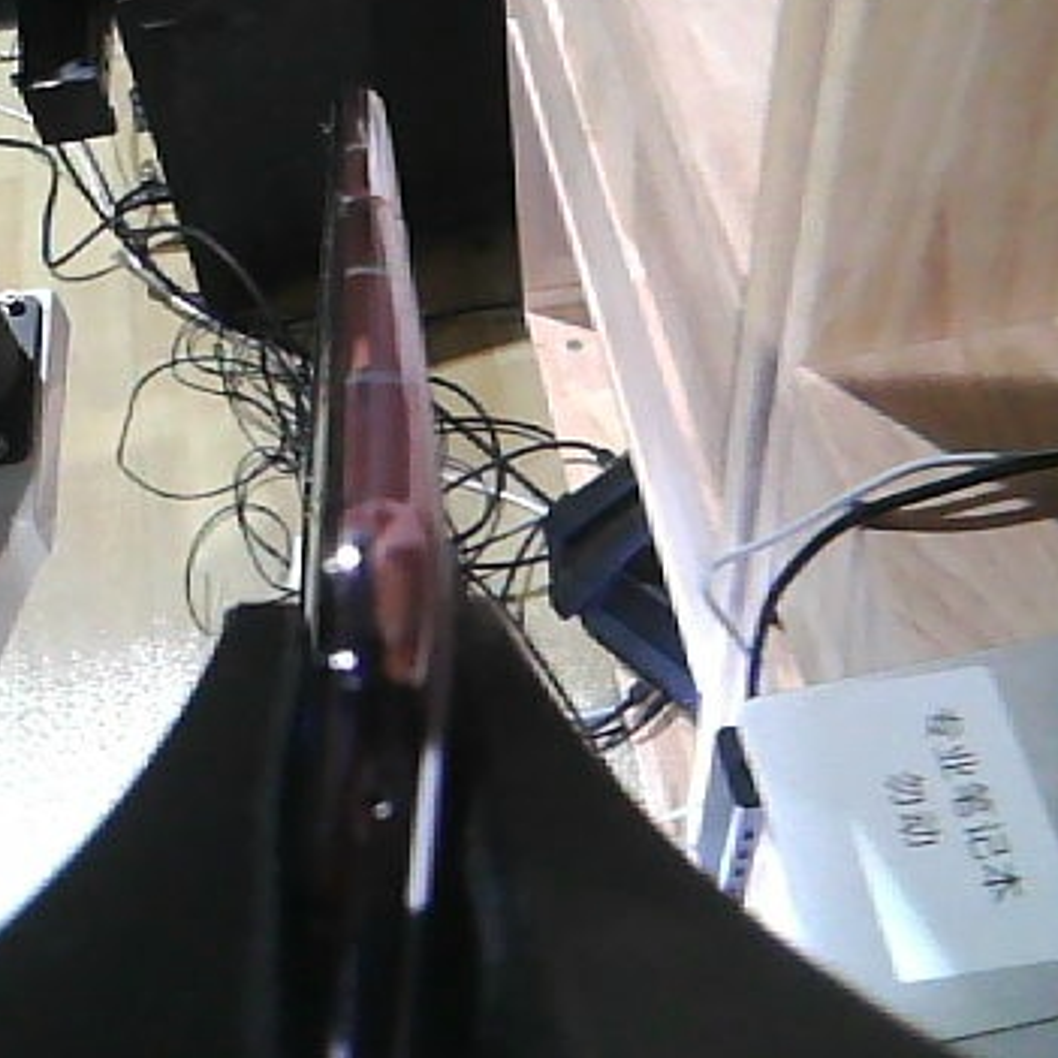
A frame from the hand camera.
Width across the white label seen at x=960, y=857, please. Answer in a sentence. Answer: The physical width of the white label seen at x=960, y=857 comes out to 51 millimeters.
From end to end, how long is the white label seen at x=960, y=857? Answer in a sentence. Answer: The estimated length of the white label seen at x=960, y=857 is 78 millimeters.
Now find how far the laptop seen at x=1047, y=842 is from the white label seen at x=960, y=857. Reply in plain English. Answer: Straight-line distance, the white label seen at x=960, y=857 to the laptop seen at x=1047, y=842: 23 millimeters.
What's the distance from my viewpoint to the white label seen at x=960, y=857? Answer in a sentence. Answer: The white label seen at x=960, y=857 has a depth from the camera of 396 millimeters.
